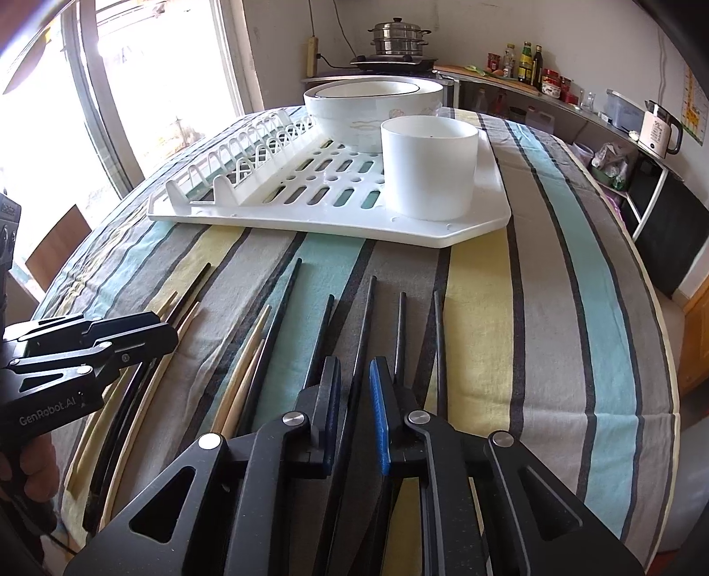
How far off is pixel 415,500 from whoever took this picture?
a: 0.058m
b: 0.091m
b: 0.091m
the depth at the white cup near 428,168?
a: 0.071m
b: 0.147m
b: 0.147m
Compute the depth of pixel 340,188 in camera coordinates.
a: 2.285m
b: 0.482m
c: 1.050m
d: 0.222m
d: 0.222m
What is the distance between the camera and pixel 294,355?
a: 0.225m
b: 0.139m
b: 0.139m
